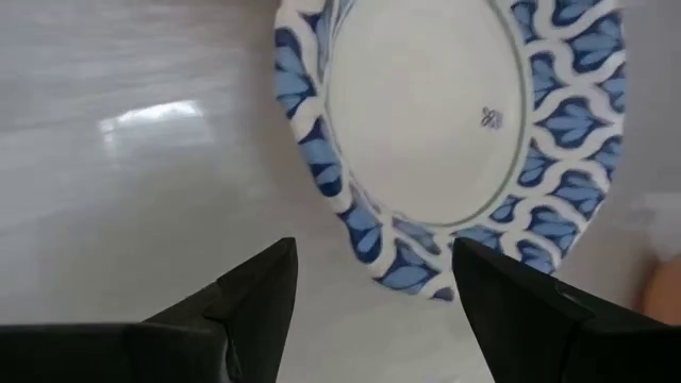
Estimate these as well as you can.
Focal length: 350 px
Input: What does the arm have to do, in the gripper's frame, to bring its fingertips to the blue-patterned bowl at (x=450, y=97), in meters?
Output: 0.052 m right, 0.040 m up and 0.112 m forward
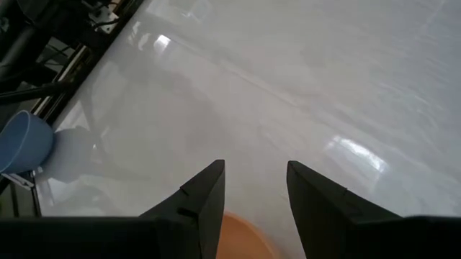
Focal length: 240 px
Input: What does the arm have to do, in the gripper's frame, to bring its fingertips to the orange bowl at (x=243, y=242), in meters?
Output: 0.001 m left, 0.138 m down and 0.093 m forward
